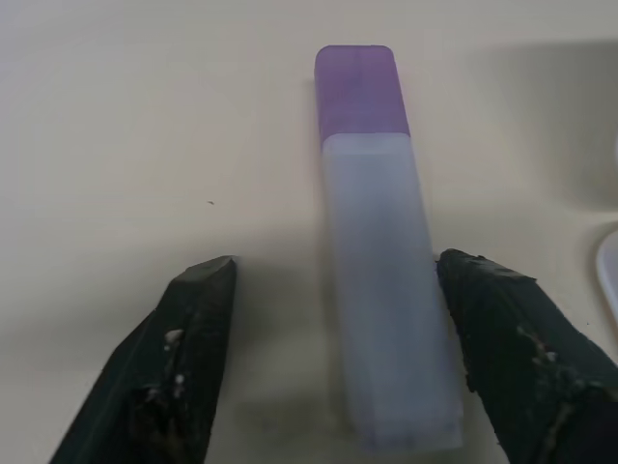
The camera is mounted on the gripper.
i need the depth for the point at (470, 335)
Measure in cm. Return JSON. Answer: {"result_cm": 8.3}
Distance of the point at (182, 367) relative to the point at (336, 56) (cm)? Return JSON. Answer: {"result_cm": 10.1}
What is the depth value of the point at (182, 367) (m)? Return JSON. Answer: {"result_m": 0.064}
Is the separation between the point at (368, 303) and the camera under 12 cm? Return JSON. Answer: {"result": true}
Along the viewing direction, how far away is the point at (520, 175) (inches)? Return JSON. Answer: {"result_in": 5.0}
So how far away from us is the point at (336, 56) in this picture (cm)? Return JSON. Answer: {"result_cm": 12.1}
